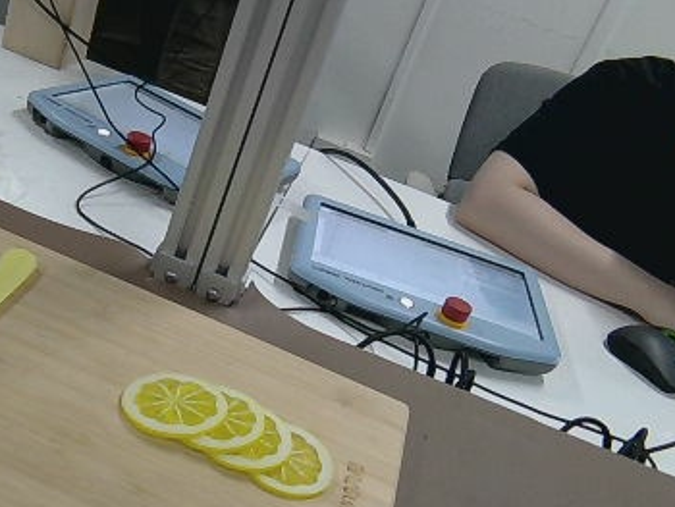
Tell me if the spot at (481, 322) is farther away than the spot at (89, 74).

no

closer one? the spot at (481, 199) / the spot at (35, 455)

Of the spot at (481, 199) and the spot at (35, 455), the shallower in depth is the spot at (35, 455).

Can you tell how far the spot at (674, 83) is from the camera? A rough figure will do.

The spot at (674, 83) sits 131cm from the camera.

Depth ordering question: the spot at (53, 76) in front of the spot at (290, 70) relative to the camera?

no

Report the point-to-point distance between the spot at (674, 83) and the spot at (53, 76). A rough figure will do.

The distance of the spot at (674, 83) from the spot at (53, 76) is about 86cm.

